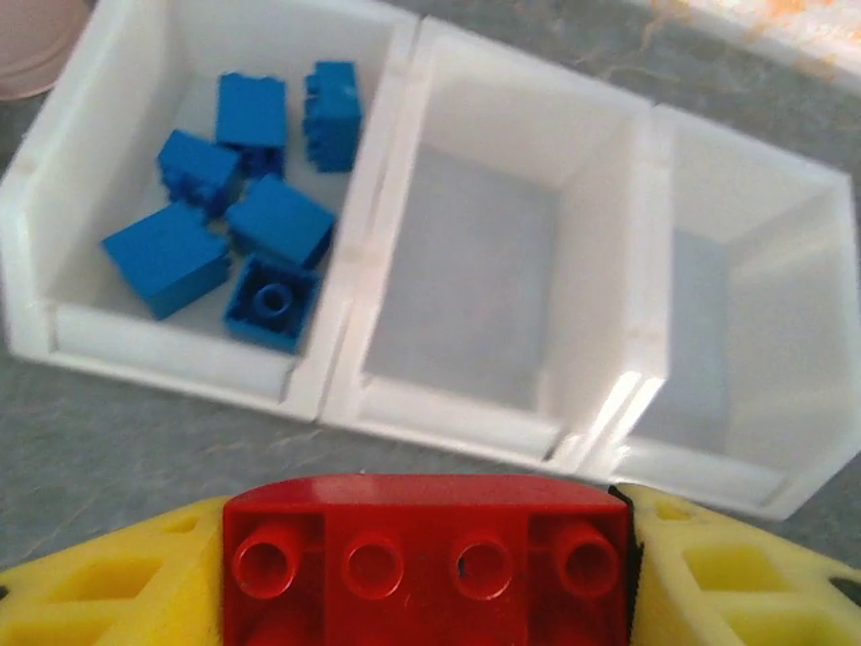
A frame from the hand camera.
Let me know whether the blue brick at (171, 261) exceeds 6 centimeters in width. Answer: No.
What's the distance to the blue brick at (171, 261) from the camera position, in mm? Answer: 223 millimeters.
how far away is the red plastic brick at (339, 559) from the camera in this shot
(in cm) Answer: 7.8 centimeters.
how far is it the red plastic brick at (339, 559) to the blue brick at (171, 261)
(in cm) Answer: 18.3 centimeters.
